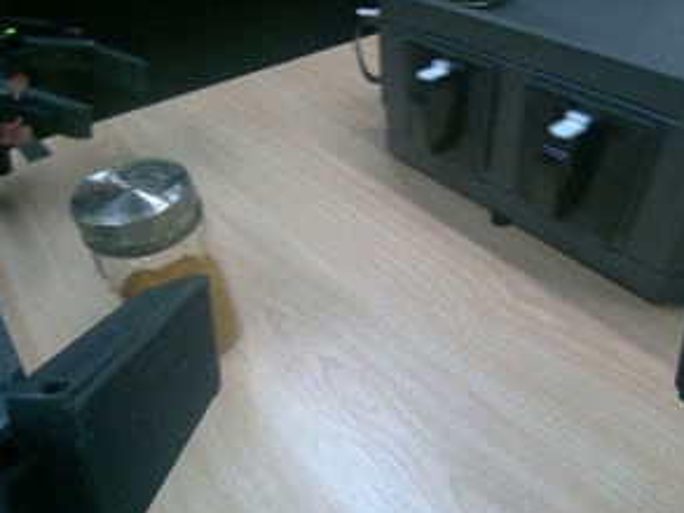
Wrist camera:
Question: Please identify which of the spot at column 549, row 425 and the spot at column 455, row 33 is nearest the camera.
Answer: the spot at column 549, row 425

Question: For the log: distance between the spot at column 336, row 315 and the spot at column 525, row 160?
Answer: 16.1 centimeters

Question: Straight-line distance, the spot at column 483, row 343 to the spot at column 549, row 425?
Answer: 5.9 centimeters

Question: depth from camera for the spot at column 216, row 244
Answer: 38.8 centimeters

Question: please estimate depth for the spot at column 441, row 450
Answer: 23.9 centimeters

